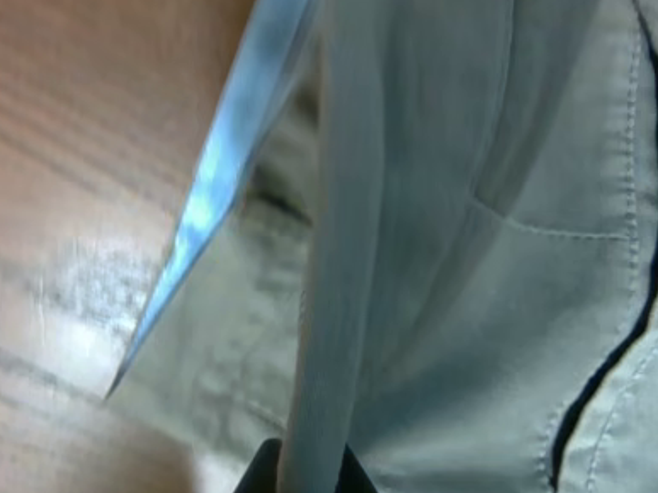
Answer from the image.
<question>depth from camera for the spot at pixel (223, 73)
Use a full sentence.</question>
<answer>The depth of the spot at pixel (223, 73) is 190 millimetres.</answer>
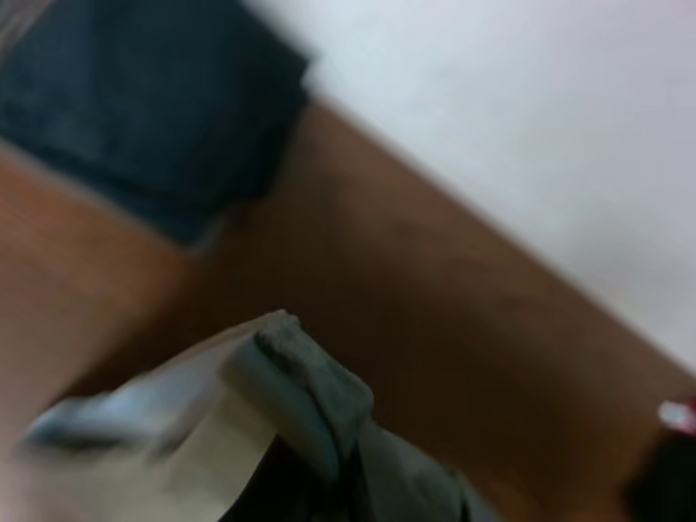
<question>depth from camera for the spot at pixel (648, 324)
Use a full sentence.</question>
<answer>The depth of the spot at pixel (648, 324) is 788 millimetres.</answer>
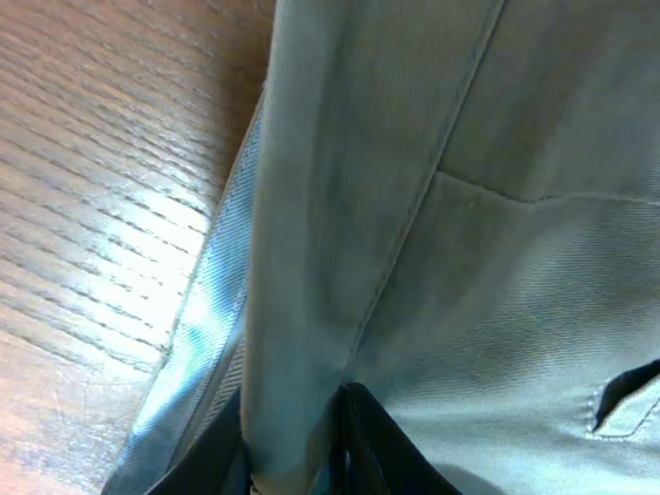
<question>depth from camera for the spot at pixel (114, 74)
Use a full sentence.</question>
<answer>The depth of the spot at pixel (114, 74) is 106 millimetres.</answer>
